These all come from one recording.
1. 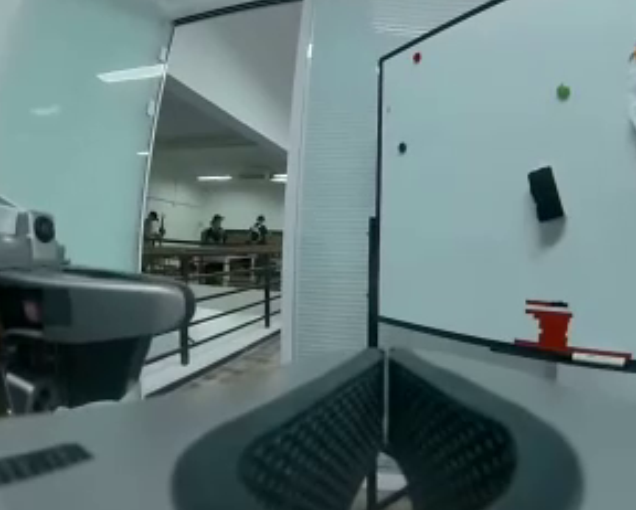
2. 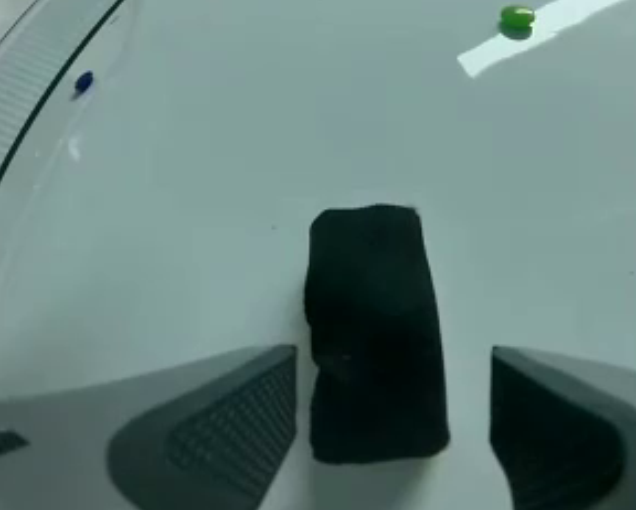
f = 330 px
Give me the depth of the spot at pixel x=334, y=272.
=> approximately 0.15 m
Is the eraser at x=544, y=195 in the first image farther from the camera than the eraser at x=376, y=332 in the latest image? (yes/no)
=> yes
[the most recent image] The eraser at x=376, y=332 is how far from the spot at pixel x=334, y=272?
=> approximately 0.03 m
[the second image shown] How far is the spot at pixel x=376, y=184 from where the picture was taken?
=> approximately 0.20 m
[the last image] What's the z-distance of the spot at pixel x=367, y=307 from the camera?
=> approximately 0.14 m
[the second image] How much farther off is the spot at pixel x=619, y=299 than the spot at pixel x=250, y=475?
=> approximately 0.04 m
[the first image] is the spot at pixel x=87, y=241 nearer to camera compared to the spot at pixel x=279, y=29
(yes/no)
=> yes
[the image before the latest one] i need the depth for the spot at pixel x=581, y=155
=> approximately 0.52 m
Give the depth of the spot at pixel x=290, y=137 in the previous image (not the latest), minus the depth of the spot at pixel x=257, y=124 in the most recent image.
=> 1.28 m
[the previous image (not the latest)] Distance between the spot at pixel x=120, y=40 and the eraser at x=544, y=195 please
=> approximately 2.25 m
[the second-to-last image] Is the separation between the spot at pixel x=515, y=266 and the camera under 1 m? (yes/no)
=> yes
